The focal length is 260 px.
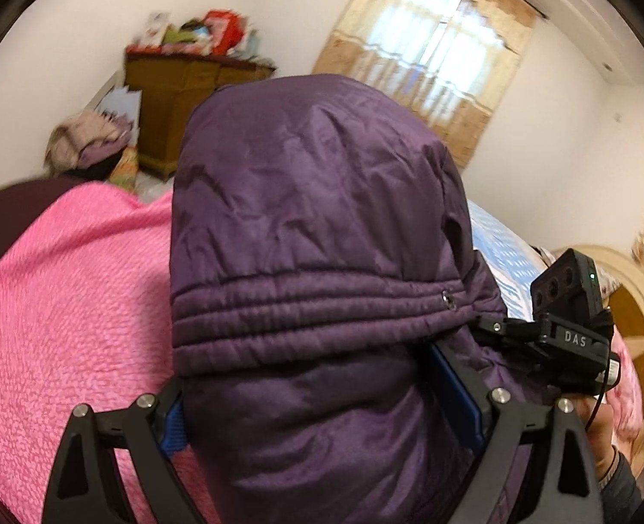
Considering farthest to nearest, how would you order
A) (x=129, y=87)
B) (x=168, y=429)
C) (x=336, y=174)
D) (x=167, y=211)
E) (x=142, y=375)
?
(x=129, y=87) > (x=167, y=211) > (x=142, y=375) > (x=336, y=174) > (x=168, y=429)

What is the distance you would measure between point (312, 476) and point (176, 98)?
1542 mm

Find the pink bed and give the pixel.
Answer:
[70, 301]

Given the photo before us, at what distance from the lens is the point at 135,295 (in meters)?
0.164

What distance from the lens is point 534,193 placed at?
1729mm

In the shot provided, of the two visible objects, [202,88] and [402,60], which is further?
[402,60]

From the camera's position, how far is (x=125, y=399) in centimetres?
11.1

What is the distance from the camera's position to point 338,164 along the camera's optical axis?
9.1 cm

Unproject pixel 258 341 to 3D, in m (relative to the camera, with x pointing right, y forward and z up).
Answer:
(-0.018, 0.069, -0.022)

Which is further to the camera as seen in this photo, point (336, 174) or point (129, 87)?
point (129, 87)

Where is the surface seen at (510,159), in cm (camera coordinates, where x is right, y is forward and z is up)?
(157.2, 167.1, 87.0)

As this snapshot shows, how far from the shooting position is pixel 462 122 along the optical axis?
1626 millimetres

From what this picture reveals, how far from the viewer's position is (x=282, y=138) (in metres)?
0.092

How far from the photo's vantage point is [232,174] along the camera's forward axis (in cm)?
8.7

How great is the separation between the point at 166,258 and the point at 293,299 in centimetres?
18.1

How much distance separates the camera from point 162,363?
0.141 meters

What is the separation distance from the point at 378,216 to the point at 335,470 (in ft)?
0.274
